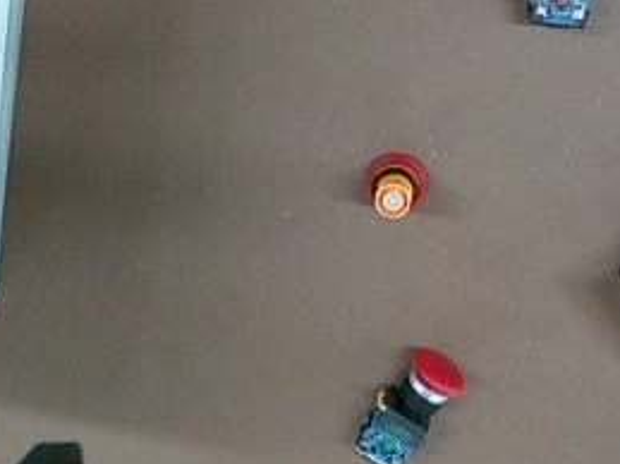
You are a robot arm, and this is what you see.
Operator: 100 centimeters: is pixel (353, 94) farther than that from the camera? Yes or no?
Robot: No.
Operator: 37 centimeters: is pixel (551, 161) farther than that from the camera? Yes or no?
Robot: Yes.
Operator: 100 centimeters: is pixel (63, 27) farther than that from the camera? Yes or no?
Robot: No.
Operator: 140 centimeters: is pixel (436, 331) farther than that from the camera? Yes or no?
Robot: No.
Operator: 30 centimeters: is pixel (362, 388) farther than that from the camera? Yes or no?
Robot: Yes.
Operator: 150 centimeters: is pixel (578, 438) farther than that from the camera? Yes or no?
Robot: No.
